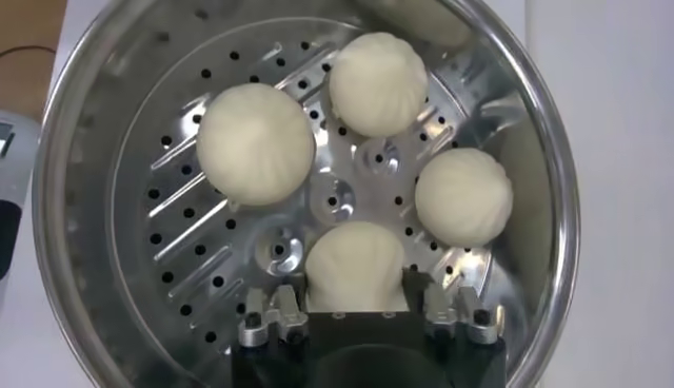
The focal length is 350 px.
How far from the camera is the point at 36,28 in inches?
39.76

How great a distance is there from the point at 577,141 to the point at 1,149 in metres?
1.09

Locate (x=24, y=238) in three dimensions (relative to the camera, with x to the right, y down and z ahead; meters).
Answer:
(-0.296, 0.036, 0.322)

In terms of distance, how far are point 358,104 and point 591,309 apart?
0.41 m

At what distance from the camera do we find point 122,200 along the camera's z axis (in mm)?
211

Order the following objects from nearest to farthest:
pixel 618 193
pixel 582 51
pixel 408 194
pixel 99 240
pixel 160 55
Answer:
1. pixel 99 240
2. pixel 160 55
3. pixel 408 194
4. pixel 618 193
5. pixel 582 51

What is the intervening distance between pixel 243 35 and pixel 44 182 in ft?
0.54

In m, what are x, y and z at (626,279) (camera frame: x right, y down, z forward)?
(0.367, 0.102, 0.440)

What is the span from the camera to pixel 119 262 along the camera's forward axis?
0.20 meters

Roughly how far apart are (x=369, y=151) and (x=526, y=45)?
42.1 cm

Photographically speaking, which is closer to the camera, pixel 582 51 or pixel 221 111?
pixel 221 111

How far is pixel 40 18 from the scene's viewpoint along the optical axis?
101.8 cm

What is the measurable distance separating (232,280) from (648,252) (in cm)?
50.5

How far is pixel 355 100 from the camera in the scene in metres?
0.24

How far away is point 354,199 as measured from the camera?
258mm

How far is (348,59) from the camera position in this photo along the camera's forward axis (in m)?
0.24

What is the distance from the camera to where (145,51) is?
19.7 centimetres

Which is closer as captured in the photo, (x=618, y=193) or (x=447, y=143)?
(x=447, y=143)

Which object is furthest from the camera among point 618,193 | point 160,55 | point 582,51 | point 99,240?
point 582,51

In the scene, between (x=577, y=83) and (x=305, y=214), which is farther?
(x=577, y=83)

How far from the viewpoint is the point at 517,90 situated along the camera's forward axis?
0.25 meters

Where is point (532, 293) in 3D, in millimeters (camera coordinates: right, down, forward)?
(132, 64, 235)

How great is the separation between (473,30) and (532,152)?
9.7 cm
